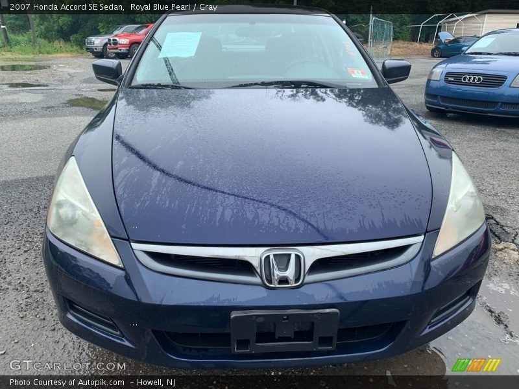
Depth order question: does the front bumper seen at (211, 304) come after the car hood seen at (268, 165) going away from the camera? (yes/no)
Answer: no
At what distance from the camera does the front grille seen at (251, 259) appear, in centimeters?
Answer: Looks like 211.5 cm.
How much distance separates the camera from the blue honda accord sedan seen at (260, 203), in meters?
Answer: The camera is 2.241 m from the blue honda accord sedan seen at (260, 203).
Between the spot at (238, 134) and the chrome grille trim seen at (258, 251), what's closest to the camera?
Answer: The chrome grille trim seen at (258, 251) sits closer.
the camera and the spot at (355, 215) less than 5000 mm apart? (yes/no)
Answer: yes
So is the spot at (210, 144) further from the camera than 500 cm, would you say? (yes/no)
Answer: no
